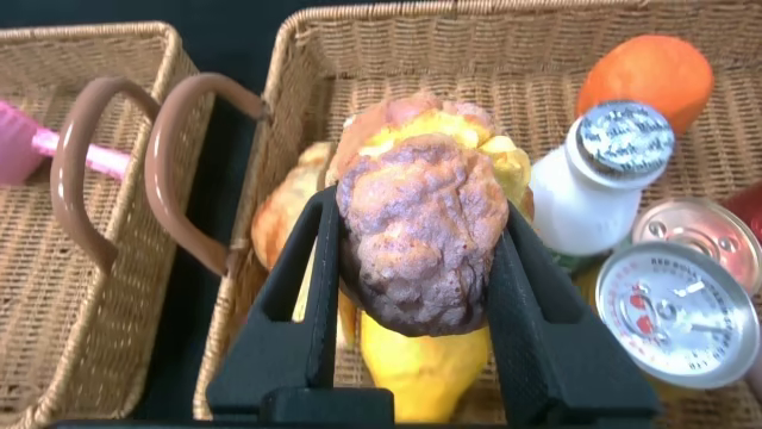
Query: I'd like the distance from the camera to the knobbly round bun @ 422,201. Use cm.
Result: Measured from the camera, the knobbly round bun @ 422,201 is 9.4 centimetres away.
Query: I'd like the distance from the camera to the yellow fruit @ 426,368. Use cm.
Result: Measured from the camera, the yellow fruit @ 426,368 is 18.7 centimetres away.
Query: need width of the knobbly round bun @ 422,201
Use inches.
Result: The knobbly round bun @ 422,201 measures 1.6 inches across.
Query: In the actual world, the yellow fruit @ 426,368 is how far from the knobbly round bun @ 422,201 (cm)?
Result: The 3D distance between the yellow fruit @ 426,368 and the knobbly round bun @ 422,201 comes to 12.1 centimetres.
